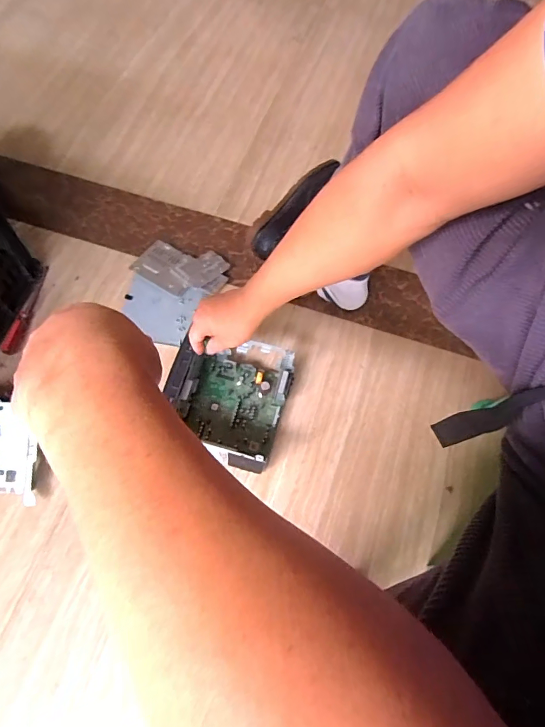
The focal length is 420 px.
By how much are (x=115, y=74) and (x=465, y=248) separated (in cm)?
118.8

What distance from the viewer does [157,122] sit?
997 mm

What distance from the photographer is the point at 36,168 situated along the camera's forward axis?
0.95 metres

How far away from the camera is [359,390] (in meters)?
0.73

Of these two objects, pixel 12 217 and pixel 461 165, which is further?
pixel 12 217

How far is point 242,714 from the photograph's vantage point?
0.10 metres

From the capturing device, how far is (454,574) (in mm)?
244

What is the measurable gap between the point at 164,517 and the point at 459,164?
29.7cm

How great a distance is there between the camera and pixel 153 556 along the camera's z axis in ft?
0.42

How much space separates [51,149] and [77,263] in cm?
32.3

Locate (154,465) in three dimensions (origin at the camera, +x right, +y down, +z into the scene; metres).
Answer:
(-0.043, 0.038, 0.146)

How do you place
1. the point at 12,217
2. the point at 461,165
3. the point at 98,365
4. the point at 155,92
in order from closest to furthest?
the point at 98,365 → the point at 461,165 → the point at 12,217 → the point at 155,92

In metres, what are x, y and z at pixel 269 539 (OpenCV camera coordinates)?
(-0.001, 0.059, 0.134)

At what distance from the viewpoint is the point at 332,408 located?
2.366ft

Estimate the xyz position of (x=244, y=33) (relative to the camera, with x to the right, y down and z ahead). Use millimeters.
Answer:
(-80, -892, 1220)

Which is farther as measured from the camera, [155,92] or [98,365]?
[155,92]

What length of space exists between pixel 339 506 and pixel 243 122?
0.88 meters

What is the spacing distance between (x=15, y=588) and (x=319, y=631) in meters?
0.67

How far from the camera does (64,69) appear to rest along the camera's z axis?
44.71 inches

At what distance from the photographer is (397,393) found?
0.73 meters

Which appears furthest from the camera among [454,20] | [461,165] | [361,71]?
[361,71]

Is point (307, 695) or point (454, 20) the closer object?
point (307, 695)

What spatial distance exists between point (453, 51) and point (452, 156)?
0.11 metres
